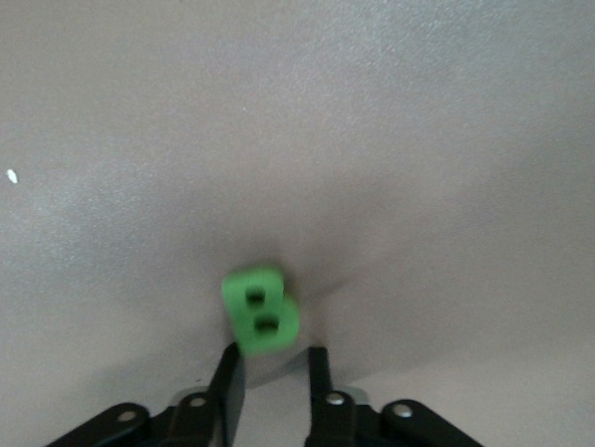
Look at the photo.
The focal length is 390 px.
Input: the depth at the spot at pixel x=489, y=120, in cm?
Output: Close to 13.4 cm.
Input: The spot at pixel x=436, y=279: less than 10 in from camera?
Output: yep
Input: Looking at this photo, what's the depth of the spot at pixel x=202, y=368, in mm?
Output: Roughly 160 mm.
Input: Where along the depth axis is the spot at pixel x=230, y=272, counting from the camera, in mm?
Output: The camera is 150 mm from the spot at pixel x=230, y=272.
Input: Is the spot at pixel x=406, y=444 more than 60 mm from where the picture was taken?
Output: yep
